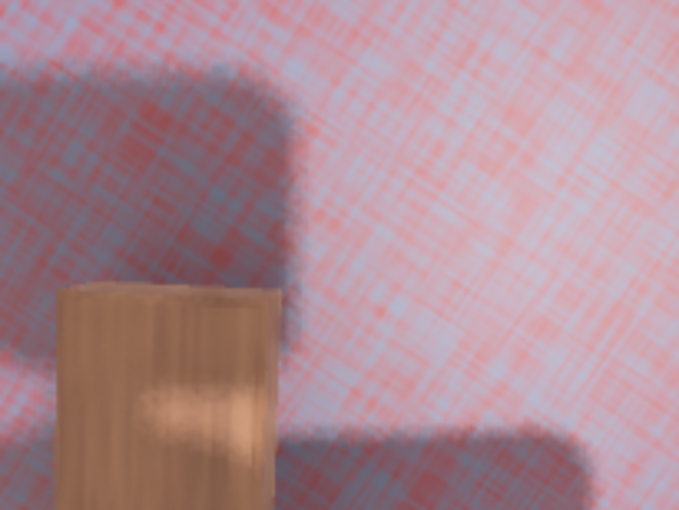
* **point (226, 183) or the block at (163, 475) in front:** block at (163, 475)
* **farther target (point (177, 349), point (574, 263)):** point (574, 263)
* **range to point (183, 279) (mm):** 168
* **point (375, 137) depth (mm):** 167
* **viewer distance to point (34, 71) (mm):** 168
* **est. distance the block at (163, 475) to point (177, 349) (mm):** 18
